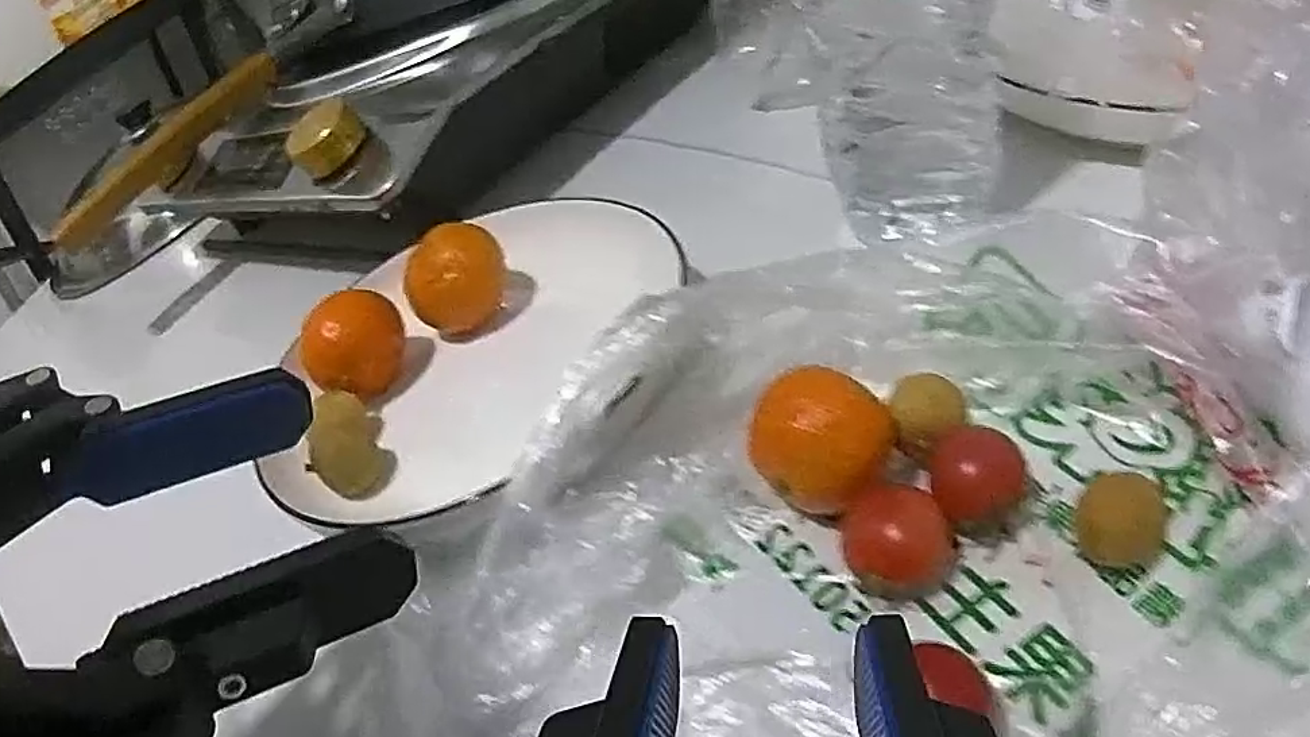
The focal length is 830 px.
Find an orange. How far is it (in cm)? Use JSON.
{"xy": [824, 436], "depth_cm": 21.5}
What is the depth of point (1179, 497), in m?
0.214
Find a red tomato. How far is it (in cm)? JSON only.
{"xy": [899, 547], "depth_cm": 20.2}
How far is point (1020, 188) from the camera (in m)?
0.340
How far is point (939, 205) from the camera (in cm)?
30.3
